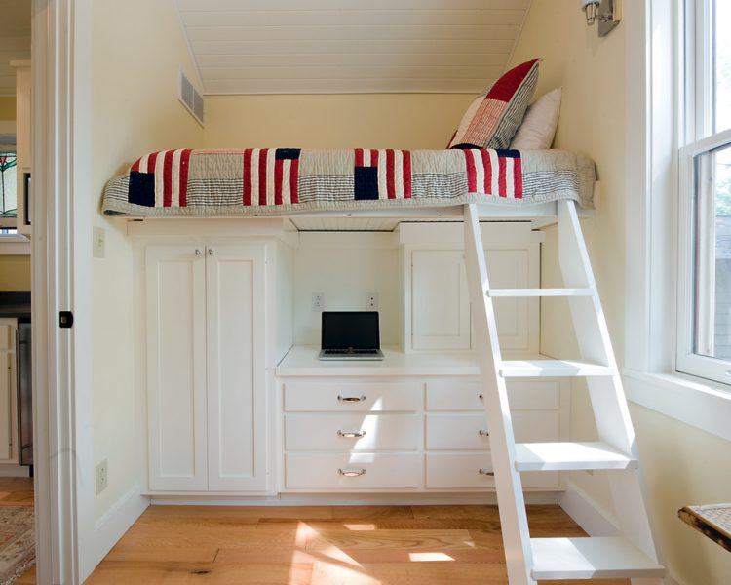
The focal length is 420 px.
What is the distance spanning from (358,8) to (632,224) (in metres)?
1.79

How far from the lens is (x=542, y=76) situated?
7.02ft

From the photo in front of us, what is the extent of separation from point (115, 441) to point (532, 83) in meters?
2.36

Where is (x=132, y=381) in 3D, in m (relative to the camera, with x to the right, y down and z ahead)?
(-1.03, 0.39, 1.87)

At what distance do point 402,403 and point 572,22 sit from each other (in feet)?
6.02

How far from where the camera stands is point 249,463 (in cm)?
189

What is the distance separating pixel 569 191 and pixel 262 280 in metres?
1.32

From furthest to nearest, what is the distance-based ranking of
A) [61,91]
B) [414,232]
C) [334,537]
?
[414,232], [334,537], [61,91]

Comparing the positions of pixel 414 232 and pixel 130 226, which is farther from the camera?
pixel 414 232

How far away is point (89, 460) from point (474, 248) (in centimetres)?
160

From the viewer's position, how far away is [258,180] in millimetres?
1658

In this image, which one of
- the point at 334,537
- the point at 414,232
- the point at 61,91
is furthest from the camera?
the point at 414,232

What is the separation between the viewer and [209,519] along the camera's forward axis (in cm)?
188

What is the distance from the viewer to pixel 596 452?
4.30ft

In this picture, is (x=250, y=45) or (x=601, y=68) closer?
(x=601, y=68)

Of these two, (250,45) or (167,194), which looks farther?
(250,45)

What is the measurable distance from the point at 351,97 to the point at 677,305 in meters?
2.16

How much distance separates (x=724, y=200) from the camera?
125 cm

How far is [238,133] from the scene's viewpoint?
2.71 meters

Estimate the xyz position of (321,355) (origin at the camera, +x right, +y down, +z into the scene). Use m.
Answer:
(-0.23, 0.32, 2.15)

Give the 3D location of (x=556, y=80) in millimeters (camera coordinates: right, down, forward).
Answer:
(903, -1005, 2004)

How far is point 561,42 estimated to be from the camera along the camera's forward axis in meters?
1.94

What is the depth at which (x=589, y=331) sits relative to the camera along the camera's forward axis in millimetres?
1491
